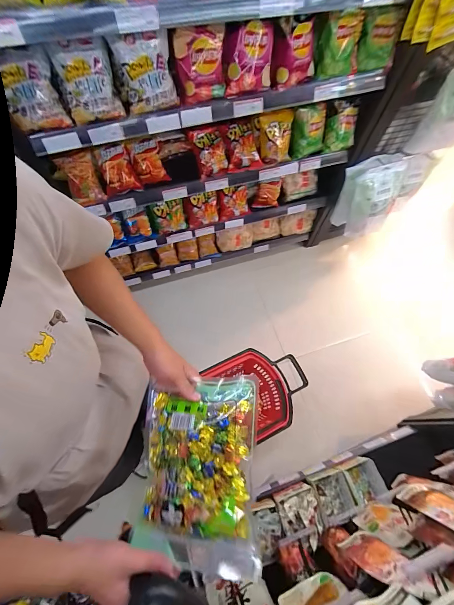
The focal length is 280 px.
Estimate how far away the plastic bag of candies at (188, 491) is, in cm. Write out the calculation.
Edges: (202, 379), (206, 576)
Real size ≈ 30.9 cm
Size in pixels = √((206 - 202)² + (576 - 379)²) = 197 px
Distance from the camera = focal length × real size / size in pixels = 280 × 30.9 / 197 = 43.9 cm
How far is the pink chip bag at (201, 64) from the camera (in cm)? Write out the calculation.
Edges: (198, 26), (198, 103)
Real size ≈ 23.0 cm
Size in pixels = 103 - 26 = 77 px
Distance from the camera = focal length × real size / size in pixels = 280 × 23.0 / 77 = 83.6 cm
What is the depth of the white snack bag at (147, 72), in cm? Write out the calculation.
Edges: (136, 34), (150, 112)
Real size ≈ 22.7 cm
Size in pixels = √((150 - 136)² + (112 - 34)²) = 79 px
Distance from the camera = focal length × real size / size in pixels = 280 × 22.7 / 79 = 80.5 cm
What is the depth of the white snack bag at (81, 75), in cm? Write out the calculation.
Edges: (74, 39), (98, 122)
Real size ≈ 24.5 cm
Size in pixels = √((98 - 74)² + (122 - 39)²) = 86 px
Distance from the camera = focal length × real size / size in pixels = 280 × 24.5 / 86 = 79.8 cm
